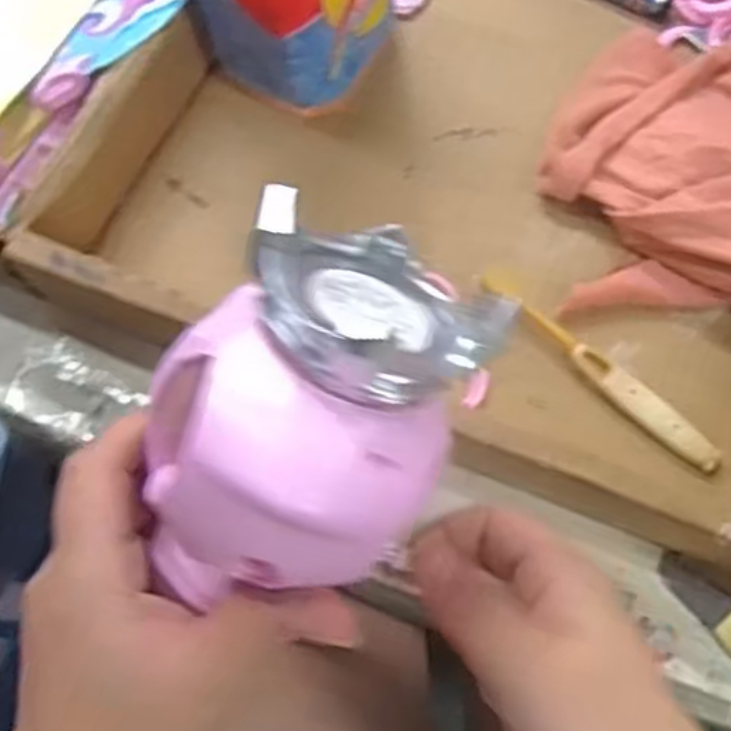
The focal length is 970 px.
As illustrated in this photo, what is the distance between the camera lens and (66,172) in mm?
455

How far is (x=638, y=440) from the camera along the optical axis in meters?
0.429

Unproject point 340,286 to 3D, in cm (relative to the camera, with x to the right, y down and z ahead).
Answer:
(-0.6, -2.3, 28.2)

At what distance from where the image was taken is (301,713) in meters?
0.529

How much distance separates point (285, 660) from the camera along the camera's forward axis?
1.738ft

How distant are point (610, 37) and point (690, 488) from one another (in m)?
0.246

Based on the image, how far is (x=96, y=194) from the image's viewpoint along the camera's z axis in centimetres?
48.0

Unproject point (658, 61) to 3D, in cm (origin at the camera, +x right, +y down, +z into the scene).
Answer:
(15.9, -16.4, 49.6)

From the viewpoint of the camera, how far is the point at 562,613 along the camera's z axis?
30.4 centimetres

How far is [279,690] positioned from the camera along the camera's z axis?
1.737ft

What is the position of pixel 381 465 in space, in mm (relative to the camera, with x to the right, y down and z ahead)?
(6, 26, 262)

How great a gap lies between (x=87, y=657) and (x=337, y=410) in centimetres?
10.4

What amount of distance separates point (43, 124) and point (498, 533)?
0.313 m

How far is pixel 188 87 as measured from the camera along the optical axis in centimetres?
50.9

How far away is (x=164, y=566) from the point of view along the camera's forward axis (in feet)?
1.027
